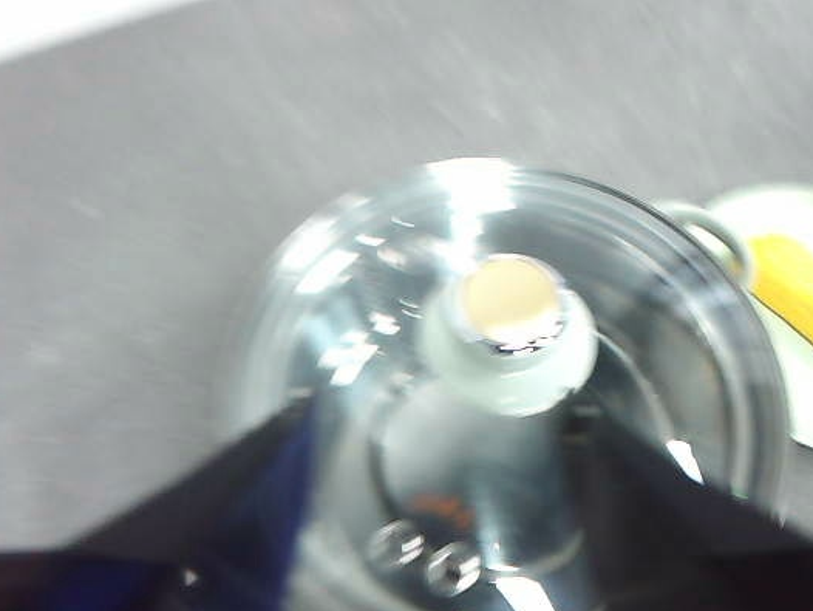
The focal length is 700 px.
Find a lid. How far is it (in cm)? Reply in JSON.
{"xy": [469, 308], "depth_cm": 26.7}
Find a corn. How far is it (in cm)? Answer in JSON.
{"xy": [795, 285], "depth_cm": 45.6}
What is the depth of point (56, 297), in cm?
50.4
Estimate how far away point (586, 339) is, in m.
0.288
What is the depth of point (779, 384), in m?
0.311
